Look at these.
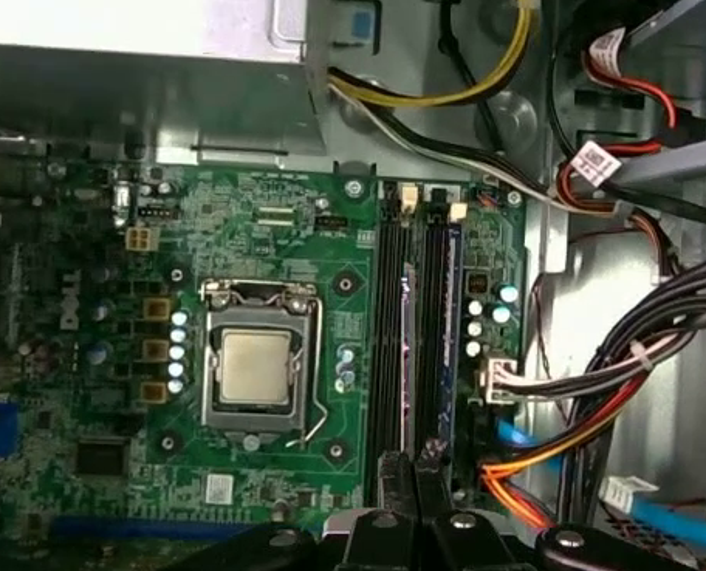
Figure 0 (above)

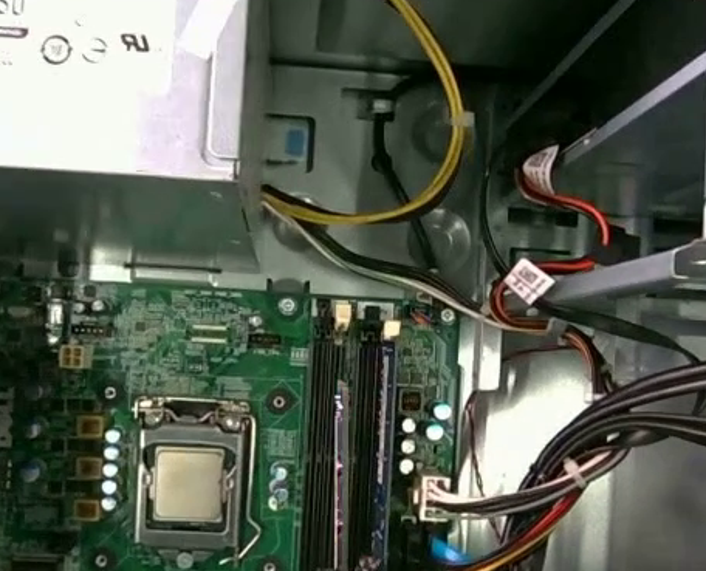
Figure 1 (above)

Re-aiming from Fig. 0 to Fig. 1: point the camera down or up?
up

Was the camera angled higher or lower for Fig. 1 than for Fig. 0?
higher

